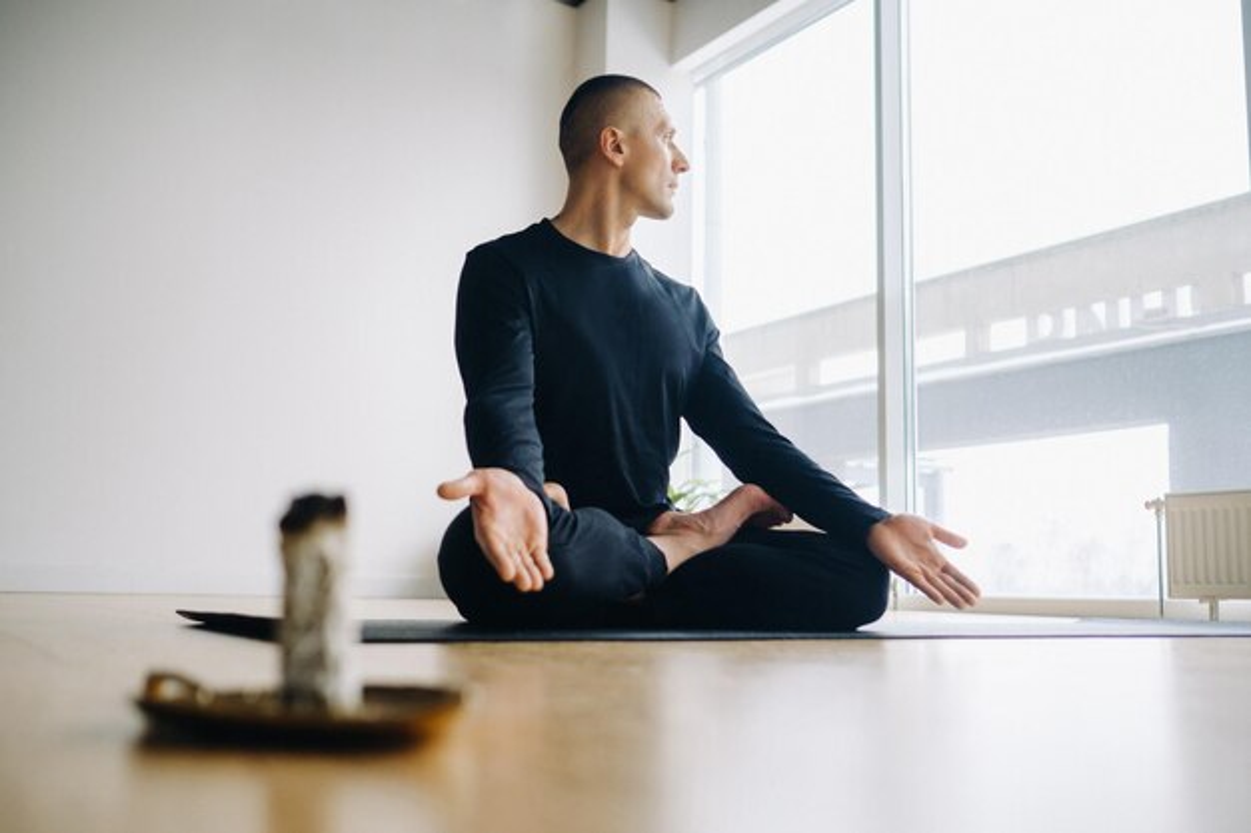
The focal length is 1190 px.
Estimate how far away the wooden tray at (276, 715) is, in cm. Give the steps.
Endpoints: (135, 702), (450, 719)
Actual span ≈ 13.7 cm
Span in pixels = √((450 - 135)² + (719 - 702)²) = 315 px
Distance from the camera = focal length · actual span / span in pixels = 1190 · 13.7 / 315 = 51.8 cm
